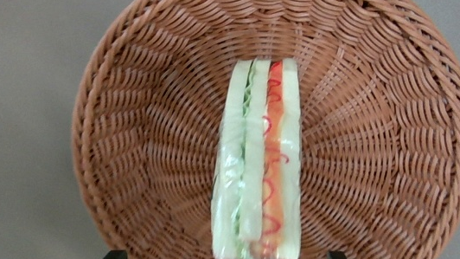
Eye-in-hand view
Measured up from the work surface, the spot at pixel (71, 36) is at 0.0 cm.
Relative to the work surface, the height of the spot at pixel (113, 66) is 4.9 cm.
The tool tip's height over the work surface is 14.3 cm.
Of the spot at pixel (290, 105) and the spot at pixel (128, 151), the spot at pixel (128, 151) is lower.
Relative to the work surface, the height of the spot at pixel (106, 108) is 4.3 cm.
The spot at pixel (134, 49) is 4.3 cm above the work surface.
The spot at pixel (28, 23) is 0.0 cm above the work surface.
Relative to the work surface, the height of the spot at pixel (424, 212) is 3.4 cm.
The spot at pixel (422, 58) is 4.5 cm above the work surface.
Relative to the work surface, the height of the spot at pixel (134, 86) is 2.5 cm.
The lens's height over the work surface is 28.2 cm.
